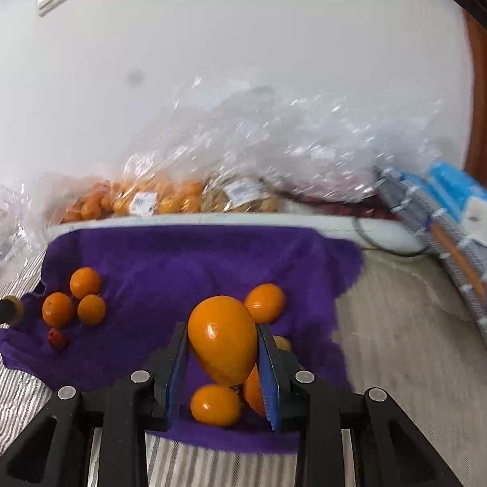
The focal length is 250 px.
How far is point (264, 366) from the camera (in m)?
0.09
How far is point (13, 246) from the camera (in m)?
0.29
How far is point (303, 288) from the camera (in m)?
0.21
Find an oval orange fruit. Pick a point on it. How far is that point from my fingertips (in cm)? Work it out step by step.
Where the fingertips would meet: pixel (224, 335), depth ≈ 12.9 cm
Oval orange fruit: pixel (222, 333), depth ≈ 10.0 cm
Ahead = object depth - fingertip depth = 10.0 - 12.9 = -2.9 cm
Right of the fingertips ≈ -0.1 cm
Down from the fingertips ≈ -0.9 cm
Total distance = √(ahead² + right² + down²) = √((-2.9)² + (-0.1)² + (-0.9)²) = 3.0 cm
